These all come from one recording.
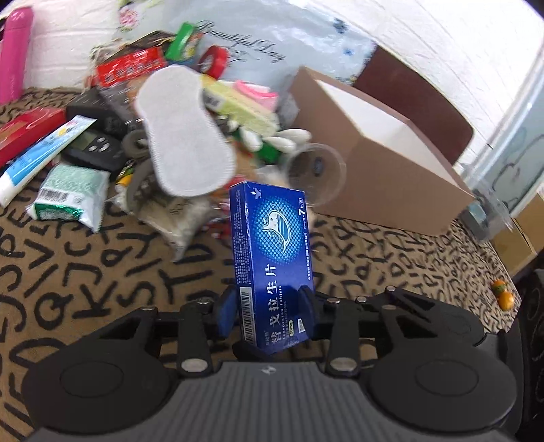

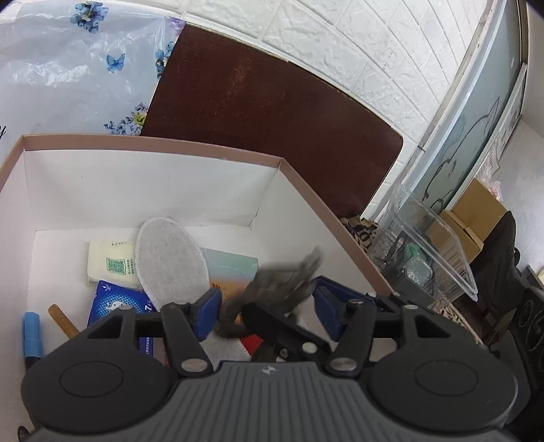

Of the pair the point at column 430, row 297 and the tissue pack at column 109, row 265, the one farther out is the point at column 430, row 297.
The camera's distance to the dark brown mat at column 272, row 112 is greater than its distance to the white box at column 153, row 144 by 0.065 m.
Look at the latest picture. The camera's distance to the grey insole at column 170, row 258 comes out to 0.239 m.
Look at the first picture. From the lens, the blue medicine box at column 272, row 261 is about 0.143 m away.
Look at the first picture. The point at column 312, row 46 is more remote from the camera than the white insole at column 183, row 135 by 0.183 m.
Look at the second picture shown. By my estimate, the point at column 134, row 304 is 0.185 m from the camera.
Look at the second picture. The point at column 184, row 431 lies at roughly 0.036 m from the camera.
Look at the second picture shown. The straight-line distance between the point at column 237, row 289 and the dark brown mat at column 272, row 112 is 0.204 m.
